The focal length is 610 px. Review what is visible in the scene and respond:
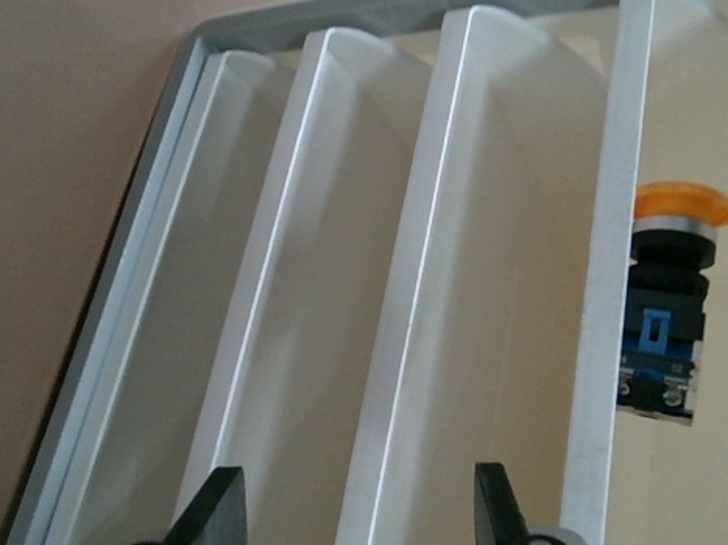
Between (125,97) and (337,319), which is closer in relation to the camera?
(337,319)

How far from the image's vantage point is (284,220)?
0.780 ft

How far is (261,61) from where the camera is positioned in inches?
11.54

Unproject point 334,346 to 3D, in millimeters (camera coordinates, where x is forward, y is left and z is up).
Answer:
(258, 12, -31)

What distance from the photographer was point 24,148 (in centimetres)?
24.6

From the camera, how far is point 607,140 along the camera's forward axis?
0.644 ft

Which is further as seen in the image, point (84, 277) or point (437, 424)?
point (84, 277)

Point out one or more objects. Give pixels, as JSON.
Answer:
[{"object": "cabinet", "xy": [521, 273]}]

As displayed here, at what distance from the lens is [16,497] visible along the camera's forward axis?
256 mm

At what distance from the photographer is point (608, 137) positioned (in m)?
0.197

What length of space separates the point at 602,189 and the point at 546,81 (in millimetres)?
85

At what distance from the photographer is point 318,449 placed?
245 mm

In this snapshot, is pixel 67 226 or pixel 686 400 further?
pixel 67 226

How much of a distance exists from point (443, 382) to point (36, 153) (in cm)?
18.7

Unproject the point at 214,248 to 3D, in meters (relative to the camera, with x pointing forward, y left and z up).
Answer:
(0.291, 0.070, 0.012)

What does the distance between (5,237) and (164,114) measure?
91 millimetres

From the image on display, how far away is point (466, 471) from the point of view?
0.792 feet

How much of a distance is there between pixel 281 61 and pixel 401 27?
0.066 metres
